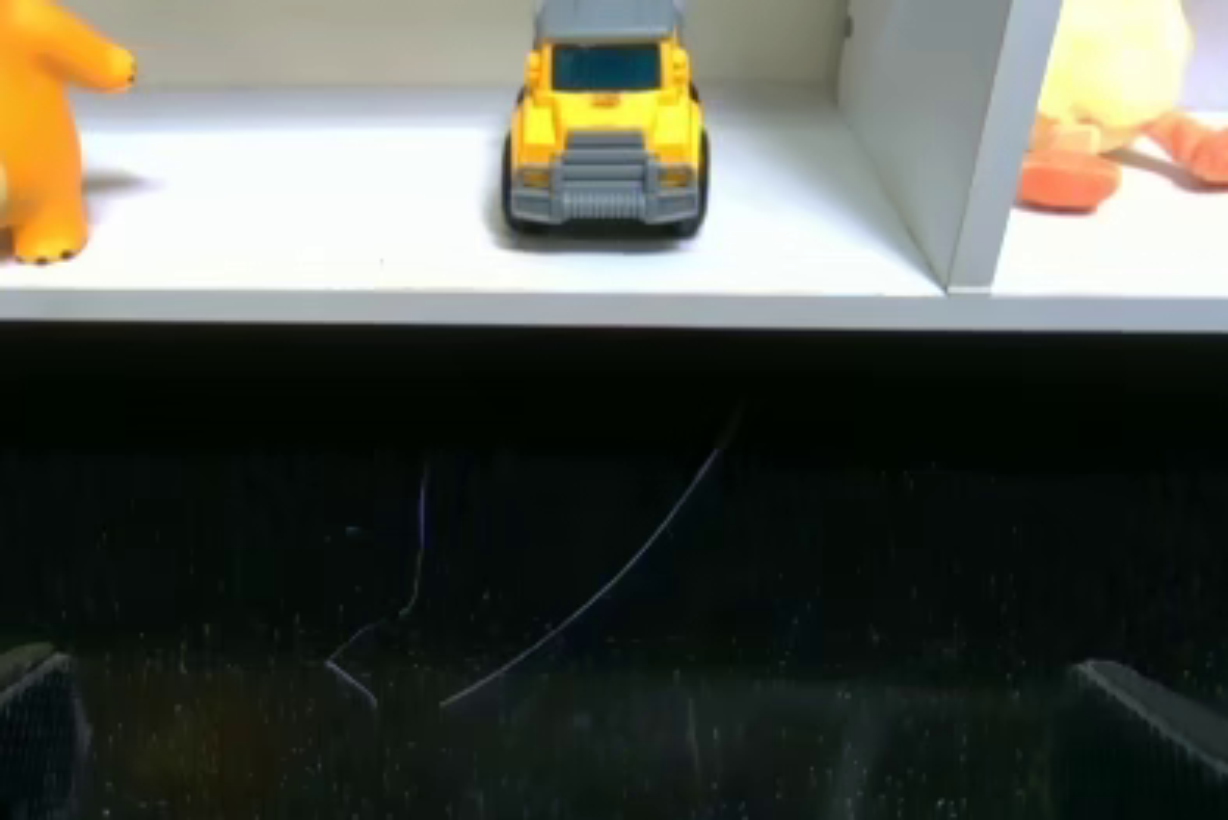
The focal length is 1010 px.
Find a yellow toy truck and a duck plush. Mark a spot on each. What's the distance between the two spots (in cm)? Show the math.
Yellow toy truck: pixel (609, 144), depth: about 29.3 cm
Duck plush: pixel (1108, 101), depth: about 33.6 cm
Offset across the image: about 17.4 cm
Depth offset = 33.6 - 29.3 = 4.3 cm
Total distance = sqrt(offset across the image^2 + depth offset^2) = sqrt(17.4^2 + 4.3^2) = 17.9 cm
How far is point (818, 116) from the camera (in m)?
0.41
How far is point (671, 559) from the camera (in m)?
0.34
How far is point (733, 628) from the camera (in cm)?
31.1
